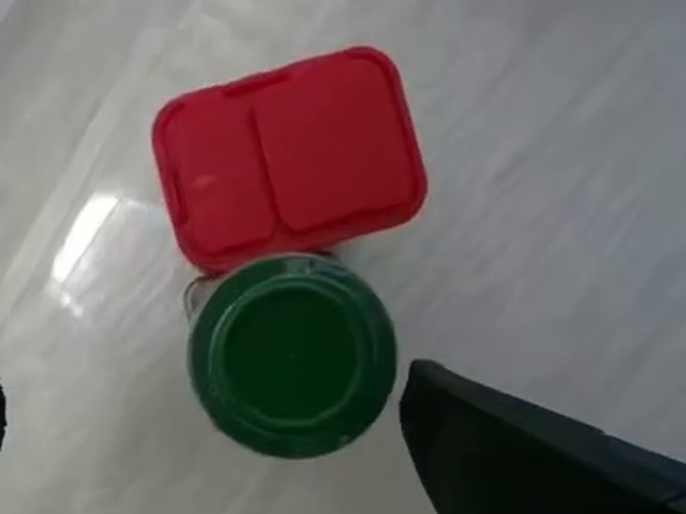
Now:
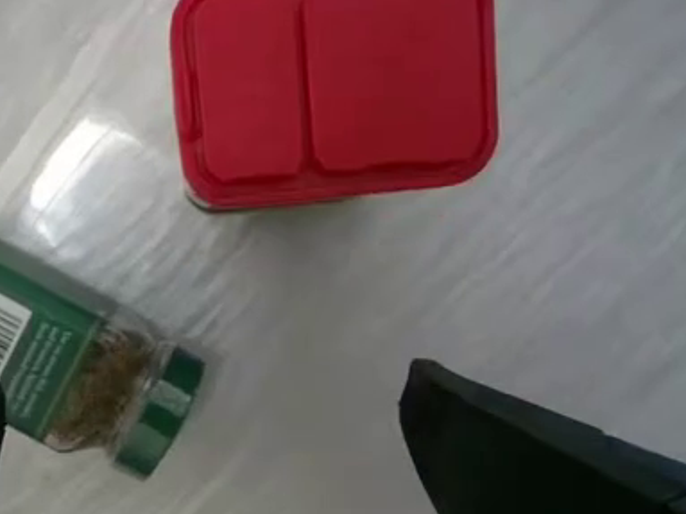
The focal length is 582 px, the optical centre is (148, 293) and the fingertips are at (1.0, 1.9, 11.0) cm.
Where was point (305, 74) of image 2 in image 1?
[263, 158]
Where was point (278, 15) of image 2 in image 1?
[235, 117]
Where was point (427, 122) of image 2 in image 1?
[366, 178]
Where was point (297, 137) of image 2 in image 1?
[265, 208]
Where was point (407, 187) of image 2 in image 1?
[361, 232]
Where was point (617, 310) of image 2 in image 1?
[589, 300]
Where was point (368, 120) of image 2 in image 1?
[319, 187]
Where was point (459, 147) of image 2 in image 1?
[396, 194]
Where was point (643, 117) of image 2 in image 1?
[574, 132]
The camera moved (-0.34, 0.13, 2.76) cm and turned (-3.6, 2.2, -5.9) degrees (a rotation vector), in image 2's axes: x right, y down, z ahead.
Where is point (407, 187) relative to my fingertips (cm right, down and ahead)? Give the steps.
Same point in image 1: (361, 232)
Lens distortion: small
Corrected for the turn = (361, 232) rotated by (3.6, -2.2, 5.9) degrees = (344, 217)
Disparity in x = 344 - 407 = -63 px
Pixels from centre = 344 - 148 = 196 px
Depth = (focal length * move right - pixels from centre * move ahead) / disparity = (582 * (-0.34) - 196 * 2.76) / (-63) = (-197.88 - 540.96) / (-63) = -738.84 / (-63) = 11.7 cm
Right of the camera = (x - centre x) * depth / focal length = (407 - 148) * 11.7 / 582 = 5.2 cm
Down from the camera = (y - centre y) * depth / focal length = (187 - 293) * 11.7 / 582 = -2.1 cm
Offset = (right, down, depth) - fingertips = (5.2, -2.1, 11.7) - (1.0, 1.9, 11.0) = (4.2, -4.0, 0.7) cm
Between the fingers? no
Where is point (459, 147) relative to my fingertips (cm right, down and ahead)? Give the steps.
Same point in image 1: (396, 194)
Lens distortion: small
Corrected for the turn = (396, 194) rotated by (3.6, -2.2, 5.9) degrees = (383, 183)
Disparity in x = 383 - 459 = -76 px
Pixels from centre = 383 - 148 = 235 px
Depth = (focal length * move right - pixels from centre * move ahead) / disparity = (582 * (-0.34) - 235 * 2.76) / (-76) = (-197.88 - 648.6) / (-76) = -846.48 / (-76) = 11.1 cm
Right of the camera = (x - centre x) * depth / focal length = (459 - 148) * 11.1 / 582 = 5.9 cm
Down from the camera = (y - centre y) * depth / focal length = (147 - 293) * 11.1 / 582 = -2.8 cm
Offset = (right, down, depth) - fingertips = (5.9, -2.8, 11.1) - (1.0, 1.9, 11.0) = (4.9, -4.7, 0.1) cm
Between the fingers? no
